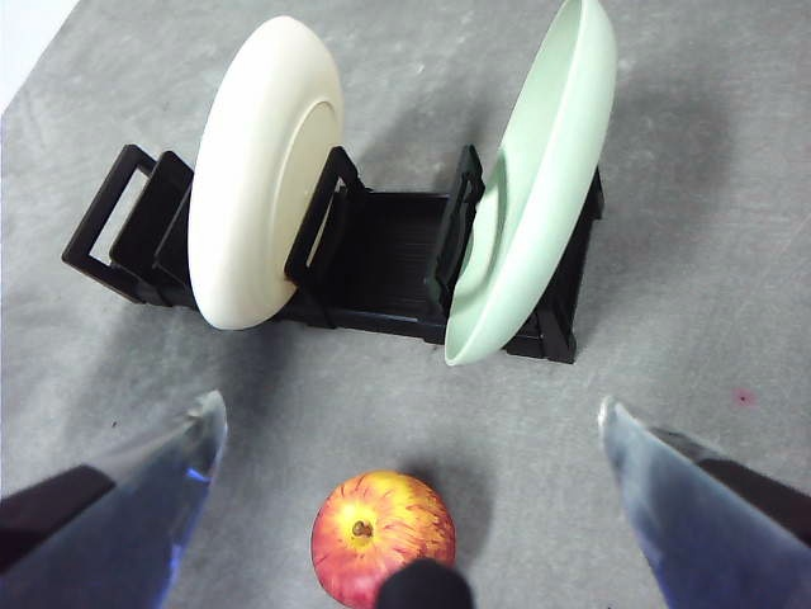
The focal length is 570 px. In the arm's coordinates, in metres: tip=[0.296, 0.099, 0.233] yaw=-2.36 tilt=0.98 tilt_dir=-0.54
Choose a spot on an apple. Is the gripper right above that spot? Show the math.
Apple: pixel (382, 534)
Going straight down, the gripper lands at: (546, 558)
Offset right in the picture ≈ -0.071 m
Offset up in the picture ≈ 0.004 m
Picture right, in the arm's axes = (cos(yaw), sin(yaw)) = (cos(-2.36), sin(-2.36)) = (-0.710, -0.704)
Picture up, in the arm's axes = (-sin(yaw), cos(yaw)) = (0.704, -0.710)
Move = offset right × picture right + offset up × picture up = -0.071 × (-0.710, -0.704) + 0.004 × (0.704, -0.710) = (0.053, 0.047) m
Goal = tip + move = (0.296, 0.099) + (0.053, 0.047) = (0.349, 0.146) m
Length of the move = √(0.053² + 0.047²) = 0.071 m
Lined up (within 0.02 m)? 0.071 ≥ 0.02, so no
